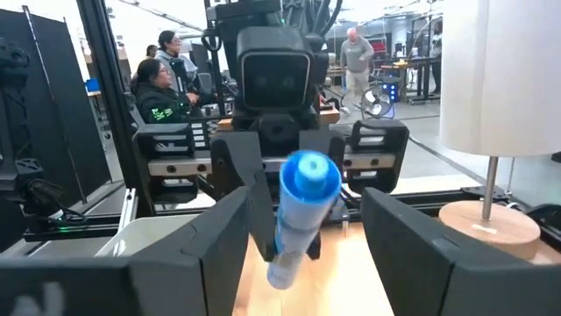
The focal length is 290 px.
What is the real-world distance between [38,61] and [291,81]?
3.587 metres

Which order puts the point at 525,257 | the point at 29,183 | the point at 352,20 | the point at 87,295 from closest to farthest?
the point at 87,295 < the point at 525,257 < the point at 29,183 < the point at 352,20

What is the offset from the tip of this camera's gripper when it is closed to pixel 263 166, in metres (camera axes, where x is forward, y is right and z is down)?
(0.073, -0.021, -0.012)

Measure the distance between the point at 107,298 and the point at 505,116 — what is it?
462 millimetres

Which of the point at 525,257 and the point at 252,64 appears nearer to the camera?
the point at 252,64

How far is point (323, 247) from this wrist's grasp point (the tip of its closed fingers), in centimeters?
46.5

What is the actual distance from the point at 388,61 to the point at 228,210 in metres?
5.288

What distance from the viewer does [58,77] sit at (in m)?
2.989

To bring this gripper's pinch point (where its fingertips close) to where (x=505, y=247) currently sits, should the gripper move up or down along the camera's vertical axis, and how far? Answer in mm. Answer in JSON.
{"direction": "down", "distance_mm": 123}

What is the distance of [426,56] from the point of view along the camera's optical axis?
4.708 metres

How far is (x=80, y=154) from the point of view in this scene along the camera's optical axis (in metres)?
3.213

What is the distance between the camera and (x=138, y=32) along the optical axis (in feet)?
11.742

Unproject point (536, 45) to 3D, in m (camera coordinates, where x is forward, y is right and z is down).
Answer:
(0.330, 0.301, -0.129)

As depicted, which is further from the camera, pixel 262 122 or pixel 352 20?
pixel 352 20

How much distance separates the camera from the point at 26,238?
25.55 inches

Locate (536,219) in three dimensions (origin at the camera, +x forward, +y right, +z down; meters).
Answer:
(0.518, 0.473, 0.116)

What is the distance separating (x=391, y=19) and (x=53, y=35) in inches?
181.43

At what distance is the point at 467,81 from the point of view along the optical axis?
1.239ft

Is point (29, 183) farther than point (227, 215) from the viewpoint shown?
Yes

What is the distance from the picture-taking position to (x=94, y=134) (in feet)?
11.428

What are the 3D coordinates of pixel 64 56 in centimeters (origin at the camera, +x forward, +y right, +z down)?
(309.9, -236.5, -109.1)

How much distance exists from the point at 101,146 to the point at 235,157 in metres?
4.081

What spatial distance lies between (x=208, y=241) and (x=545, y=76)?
1.471ft

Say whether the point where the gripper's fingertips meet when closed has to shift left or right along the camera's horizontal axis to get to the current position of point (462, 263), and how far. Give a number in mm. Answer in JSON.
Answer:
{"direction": "right", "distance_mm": 27}

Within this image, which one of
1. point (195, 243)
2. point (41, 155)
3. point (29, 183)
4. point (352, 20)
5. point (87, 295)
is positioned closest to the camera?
point (87, 295)

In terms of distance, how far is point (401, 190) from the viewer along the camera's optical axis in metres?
0.740

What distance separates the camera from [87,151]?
3.329m
